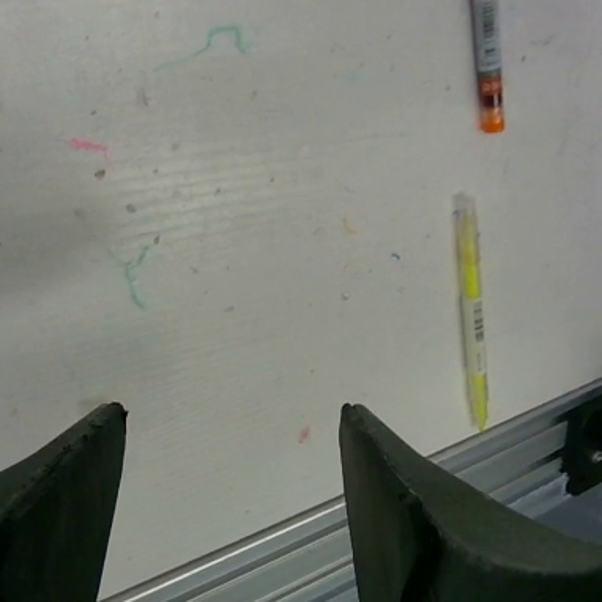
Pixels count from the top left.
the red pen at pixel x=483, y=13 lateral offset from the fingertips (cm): 9.6 to the right
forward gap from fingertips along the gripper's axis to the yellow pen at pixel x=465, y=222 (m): 0.151
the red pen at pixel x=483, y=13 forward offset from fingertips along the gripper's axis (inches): 7.2
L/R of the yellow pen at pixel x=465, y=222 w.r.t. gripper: right
